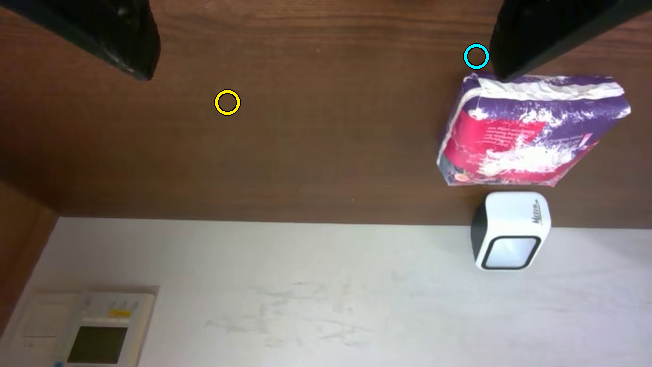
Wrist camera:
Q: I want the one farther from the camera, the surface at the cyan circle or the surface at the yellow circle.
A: The surface at the yellow circle, I'd say.
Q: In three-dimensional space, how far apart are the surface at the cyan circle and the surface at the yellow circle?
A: Just about 24.6 centimetres.
